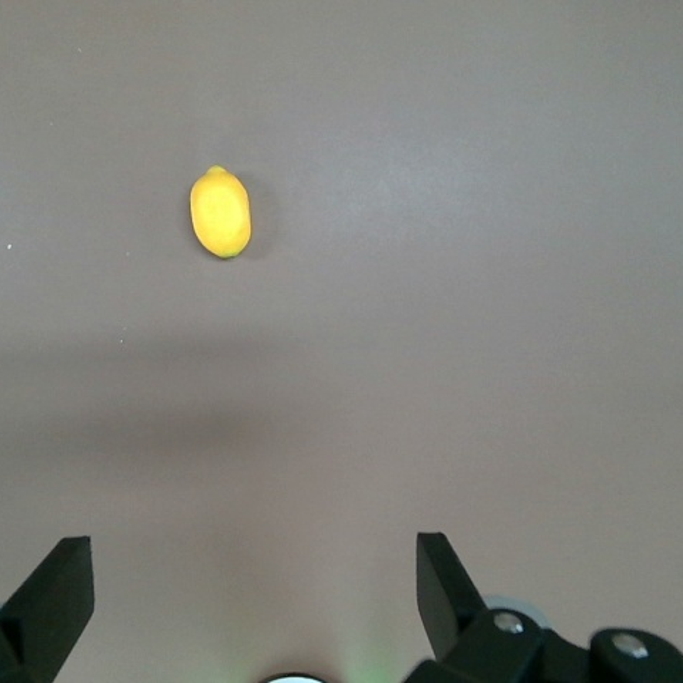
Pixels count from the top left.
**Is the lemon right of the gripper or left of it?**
left

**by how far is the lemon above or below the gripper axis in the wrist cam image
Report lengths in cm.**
15.7 up

